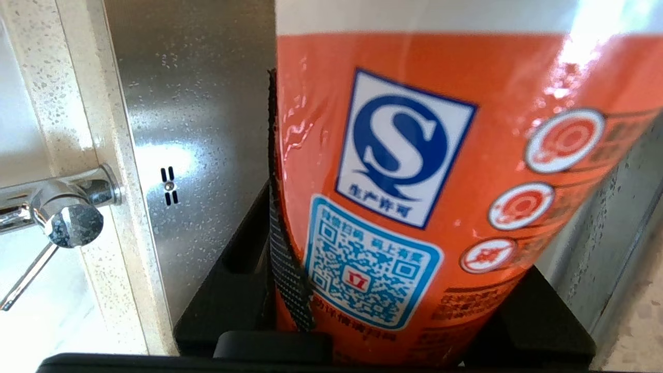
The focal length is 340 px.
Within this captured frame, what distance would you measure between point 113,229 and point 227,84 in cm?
26.1

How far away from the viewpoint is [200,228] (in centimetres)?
45.5

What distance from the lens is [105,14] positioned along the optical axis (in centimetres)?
30.6

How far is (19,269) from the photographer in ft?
1.330

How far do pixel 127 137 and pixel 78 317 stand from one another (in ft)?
1.019

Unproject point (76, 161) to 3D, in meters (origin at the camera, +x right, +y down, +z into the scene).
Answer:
(-0.308, -0.037, 0.402)

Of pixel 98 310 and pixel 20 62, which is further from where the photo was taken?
pixel 98 310

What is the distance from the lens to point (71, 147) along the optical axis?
39.7 centimetres

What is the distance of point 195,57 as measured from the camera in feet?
1.233

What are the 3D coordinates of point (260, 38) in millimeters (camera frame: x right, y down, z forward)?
(-90, -195, 422)

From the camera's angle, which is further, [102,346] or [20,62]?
[102,346]

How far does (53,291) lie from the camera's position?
446 millimetres

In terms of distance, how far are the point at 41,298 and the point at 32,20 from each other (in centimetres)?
33.9

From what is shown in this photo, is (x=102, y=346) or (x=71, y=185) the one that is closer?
(x=71, y=185)

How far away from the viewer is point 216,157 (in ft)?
1.423

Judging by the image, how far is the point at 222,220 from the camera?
0.474 metres

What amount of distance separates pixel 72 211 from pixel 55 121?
0.147 m

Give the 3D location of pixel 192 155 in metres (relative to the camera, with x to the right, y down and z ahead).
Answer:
(-0.170, -0.045, 0.410)

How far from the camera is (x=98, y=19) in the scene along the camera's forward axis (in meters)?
0.306

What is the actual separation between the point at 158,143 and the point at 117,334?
35.6cm

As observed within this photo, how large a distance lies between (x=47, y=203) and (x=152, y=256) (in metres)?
0.138
